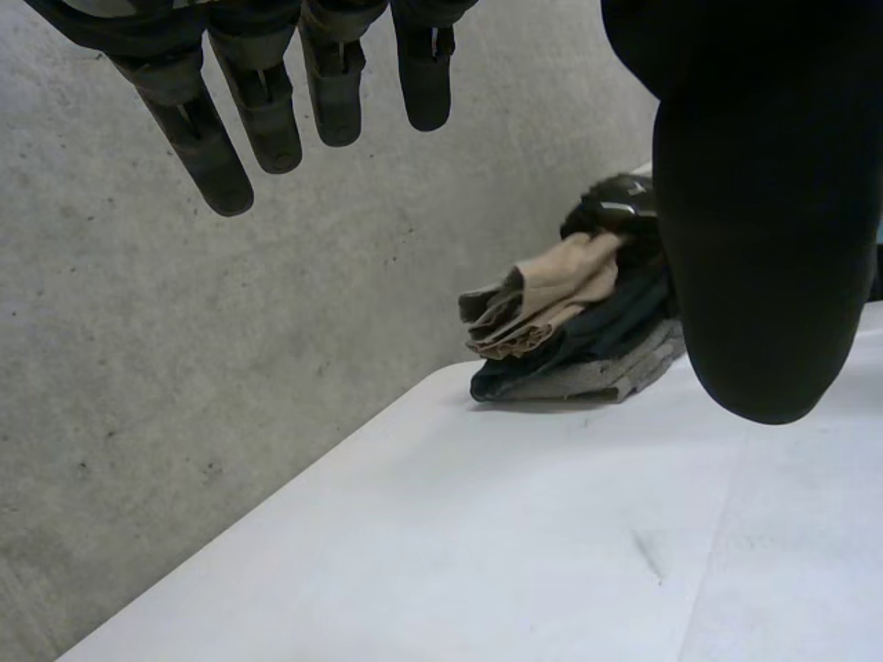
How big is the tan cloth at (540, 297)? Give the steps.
Real span ≈ 18.6 cm
Edge pixels: (470, 336), (614, 257)
Span in pixels = sqrt((614 - 470)^2 + (336 - 257)^2) = 164 px
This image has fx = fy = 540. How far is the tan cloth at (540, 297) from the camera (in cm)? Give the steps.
Depth = focal length * real span / span in pixels = 540 * 18.6 / 164 = 61.2 cm
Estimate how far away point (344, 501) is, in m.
0.595
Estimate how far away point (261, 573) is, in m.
0.515
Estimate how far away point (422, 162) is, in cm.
102.5
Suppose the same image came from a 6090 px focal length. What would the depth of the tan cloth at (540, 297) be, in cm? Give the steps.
Depth = focal length * real span / span in pixels = 6090 * 18.6 / 164 = 690.7 cm
